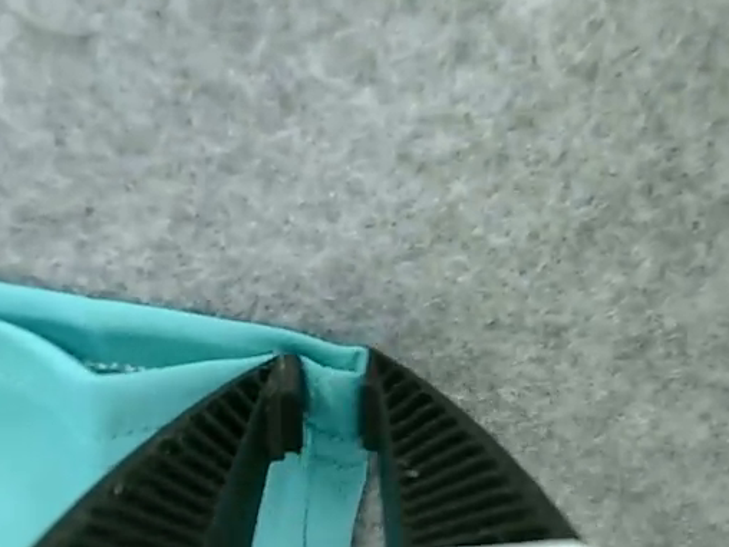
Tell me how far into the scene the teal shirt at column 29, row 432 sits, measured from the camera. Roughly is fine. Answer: 11 cm
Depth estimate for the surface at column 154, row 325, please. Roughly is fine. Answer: 11 cm
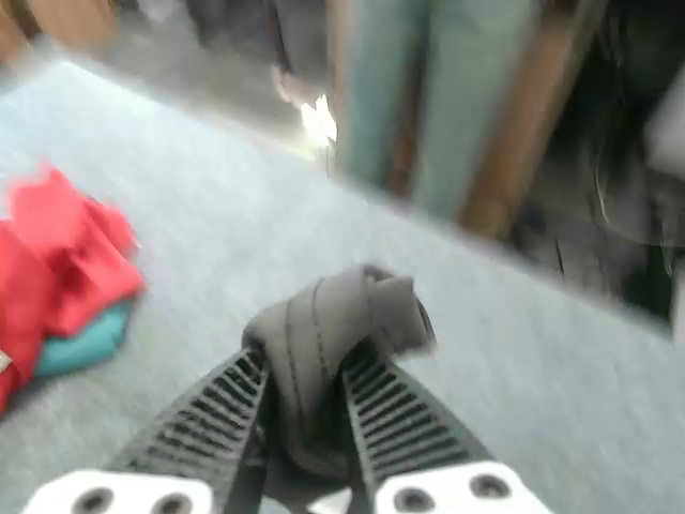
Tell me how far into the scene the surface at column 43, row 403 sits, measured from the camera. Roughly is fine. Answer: 36 cm
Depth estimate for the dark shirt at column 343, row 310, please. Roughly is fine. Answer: 11 cm
